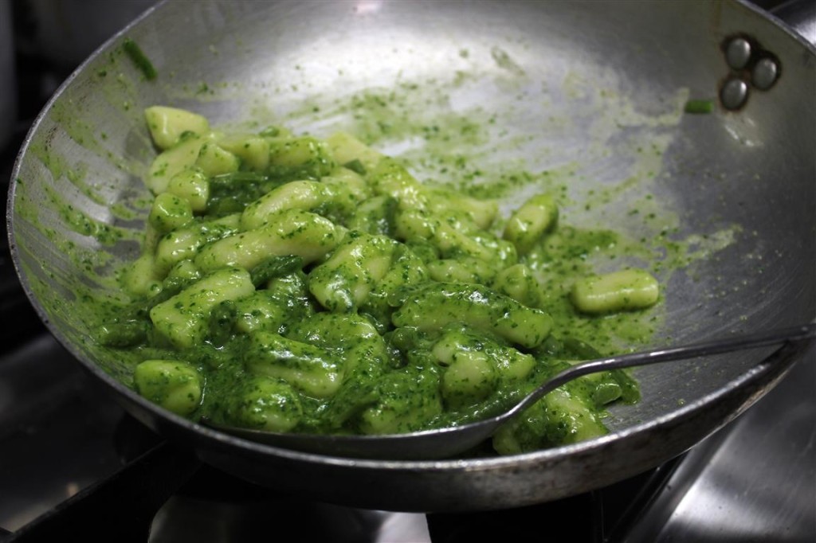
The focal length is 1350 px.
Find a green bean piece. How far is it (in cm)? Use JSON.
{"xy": [275, 268], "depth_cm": 47.6}
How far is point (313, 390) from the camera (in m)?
0.438
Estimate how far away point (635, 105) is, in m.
0.589
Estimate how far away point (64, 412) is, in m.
0.508
